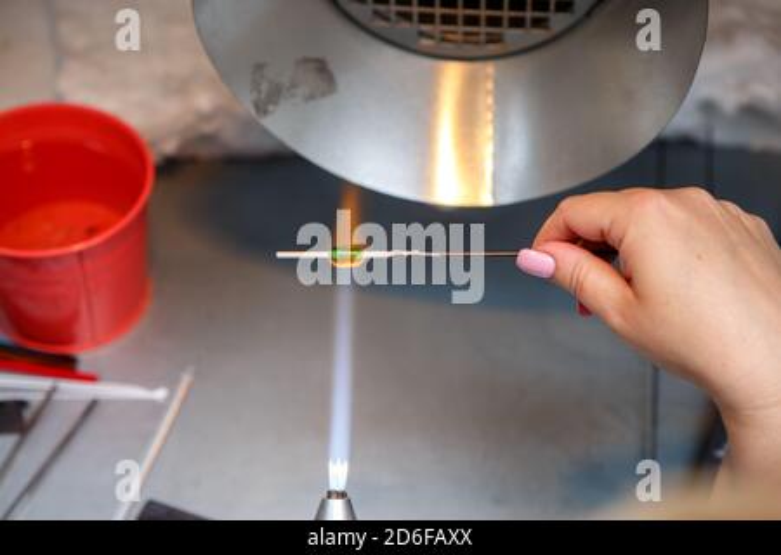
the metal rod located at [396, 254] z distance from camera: 74.4 cm
